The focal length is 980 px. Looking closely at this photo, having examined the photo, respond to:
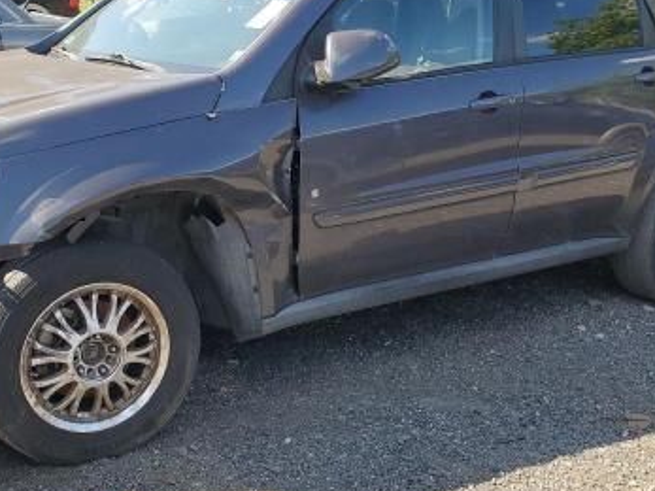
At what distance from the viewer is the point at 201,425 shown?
3.72 m

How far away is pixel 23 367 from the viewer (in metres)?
3.13

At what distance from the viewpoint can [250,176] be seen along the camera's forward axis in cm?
357

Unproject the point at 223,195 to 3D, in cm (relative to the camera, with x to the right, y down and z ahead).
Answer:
(-38, -18, 353)

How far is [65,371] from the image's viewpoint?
128 inches

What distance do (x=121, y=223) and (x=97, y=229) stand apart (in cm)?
11

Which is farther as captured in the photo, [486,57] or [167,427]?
[486,57]

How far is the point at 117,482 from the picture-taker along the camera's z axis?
10.7 ft

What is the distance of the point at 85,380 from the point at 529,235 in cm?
228

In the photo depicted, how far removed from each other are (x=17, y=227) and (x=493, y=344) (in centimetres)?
248

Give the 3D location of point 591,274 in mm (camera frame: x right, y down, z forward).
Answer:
(1498, 164, 5714)

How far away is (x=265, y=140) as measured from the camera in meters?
3.61

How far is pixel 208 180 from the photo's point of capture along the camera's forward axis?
11.4ft

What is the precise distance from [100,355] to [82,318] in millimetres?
152

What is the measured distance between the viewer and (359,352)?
4.50 m

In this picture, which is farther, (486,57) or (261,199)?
(486,57)

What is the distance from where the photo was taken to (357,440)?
145 inches

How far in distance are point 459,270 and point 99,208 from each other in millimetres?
1792

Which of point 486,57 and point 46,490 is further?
point 486,57

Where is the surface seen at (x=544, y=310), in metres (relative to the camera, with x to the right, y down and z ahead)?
(1.12, 0.33, 5.18)

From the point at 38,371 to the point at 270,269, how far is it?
0.96 metres
